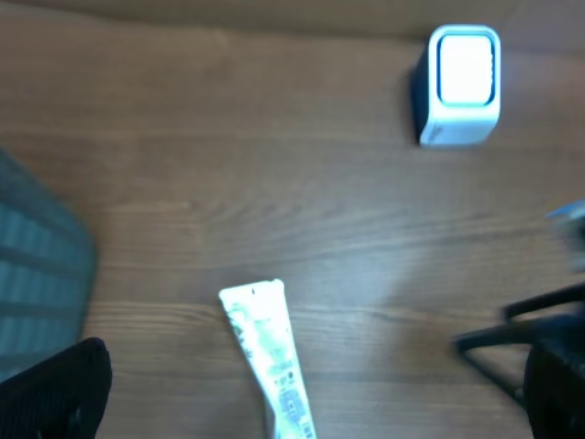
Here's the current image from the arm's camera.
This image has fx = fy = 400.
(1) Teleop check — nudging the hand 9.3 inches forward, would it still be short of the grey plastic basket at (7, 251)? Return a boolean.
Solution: False
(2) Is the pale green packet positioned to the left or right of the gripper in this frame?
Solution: To line up with the pale green packet, the gripper must shift left.
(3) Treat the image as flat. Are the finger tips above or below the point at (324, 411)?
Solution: In the image, the finger tips are above the point at (324, 411).
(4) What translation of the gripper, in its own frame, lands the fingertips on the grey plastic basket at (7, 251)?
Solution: The hand-frame displacement from the fingertips to the grey plastic basket at (7, 251) is 8.2 inches left, 2.6 inches down and 6.3 inches forward.
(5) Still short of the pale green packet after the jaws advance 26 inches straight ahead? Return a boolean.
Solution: False
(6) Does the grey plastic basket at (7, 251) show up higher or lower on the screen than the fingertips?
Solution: The grey plastic basket at (7, 251) is higher in the picture.
